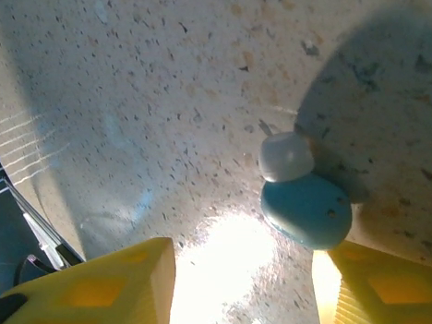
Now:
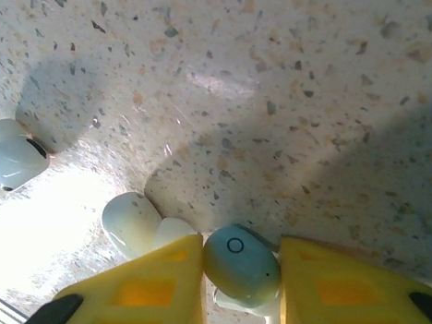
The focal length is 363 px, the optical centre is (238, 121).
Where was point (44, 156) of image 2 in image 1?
out of view
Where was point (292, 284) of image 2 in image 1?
on the gripper
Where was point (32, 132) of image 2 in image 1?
out of view
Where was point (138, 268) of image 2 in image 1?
on the gripper
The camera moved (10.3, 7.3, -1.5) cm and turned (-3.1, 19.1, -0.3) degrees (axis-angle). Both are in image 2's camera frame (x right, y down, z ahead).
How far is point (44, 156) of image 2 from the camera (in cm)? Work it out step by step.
Match in image 1: out of view, so can't triangulate
Depth ≈ 11.7 cm
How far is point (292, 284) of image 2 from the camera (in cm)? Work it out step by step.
Match in image 1: it moves with the camera, so can't triangulate
Depth ≈ 6.8 cm
